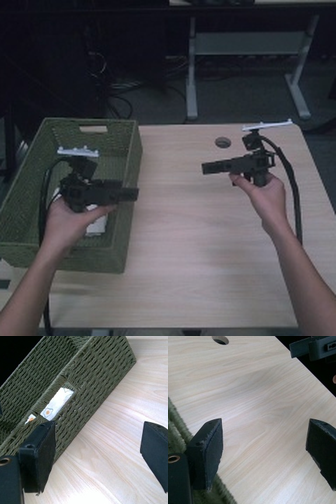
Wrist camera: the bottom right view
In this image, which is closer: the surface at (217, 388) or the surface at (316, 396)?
the surface at (217, 388)
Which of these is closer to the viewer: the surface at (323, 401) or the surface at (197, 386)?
the surface at (197, 386)
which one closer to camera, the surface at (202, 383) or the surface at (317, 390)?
the surface at (202, 383)
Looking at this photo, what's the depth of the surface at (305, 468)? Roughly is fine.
approx. 32 centimeters
